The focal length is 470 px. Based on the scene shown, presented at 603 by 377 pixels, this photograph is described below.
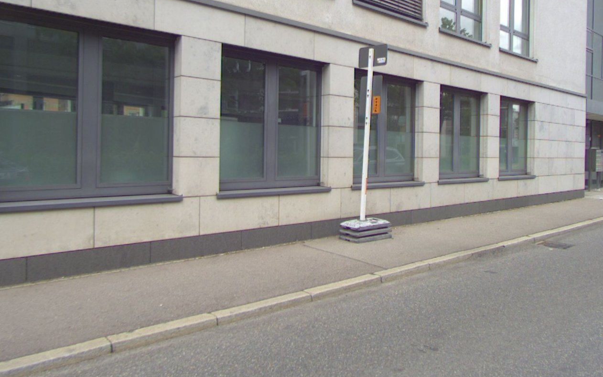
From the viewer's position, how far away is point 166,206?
5916 mm

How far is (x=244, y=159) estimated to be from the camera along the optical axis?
700 centimetres

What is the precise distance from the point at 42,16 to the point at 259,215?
12.0 ft

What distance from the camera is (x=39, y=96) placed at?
508cm

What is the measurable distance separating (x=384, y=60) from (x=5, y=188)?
6323 millimetres

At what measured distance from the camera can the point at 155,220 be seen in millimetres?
5850

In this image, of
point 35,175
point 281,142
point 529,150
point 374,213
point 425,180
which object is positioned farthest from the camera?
point 529,150

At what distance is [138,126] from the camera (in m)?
5.81

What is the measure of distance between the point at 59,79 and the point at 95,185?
123 centimetres

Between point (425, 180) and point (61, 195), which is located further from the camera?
point (425, 180)

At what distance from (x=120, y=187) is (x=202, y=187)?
104 centimetres

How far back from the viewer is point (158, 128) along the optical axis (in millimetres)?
6018

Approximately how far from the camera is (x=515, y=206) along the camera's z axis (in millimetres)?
12399

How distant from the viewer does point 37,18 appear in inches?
197

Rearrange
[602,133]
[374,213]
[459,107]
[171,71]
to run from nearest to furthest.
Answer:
[171,71], [374,213], [459,107], [602,133]

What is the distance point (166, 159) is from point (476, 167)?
8119 mm

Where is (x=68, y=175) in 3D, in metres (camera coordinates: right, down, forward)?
(-2.65, -0.15, 5.33)

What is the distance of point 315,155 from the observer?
8022mm

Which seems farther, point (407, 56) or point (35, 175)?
point (407, 56)

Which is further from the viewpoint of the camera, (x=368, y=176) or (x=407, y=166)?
(x=407, y=166)

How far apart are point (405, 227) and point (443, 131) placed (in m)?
2.75

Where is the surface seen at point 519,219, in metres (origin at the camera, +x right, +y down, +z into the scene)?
(4.68, 0.62, 10.41)

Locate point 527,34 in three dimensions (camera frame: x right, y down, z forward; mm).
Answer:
(6344, -4150, 13146)
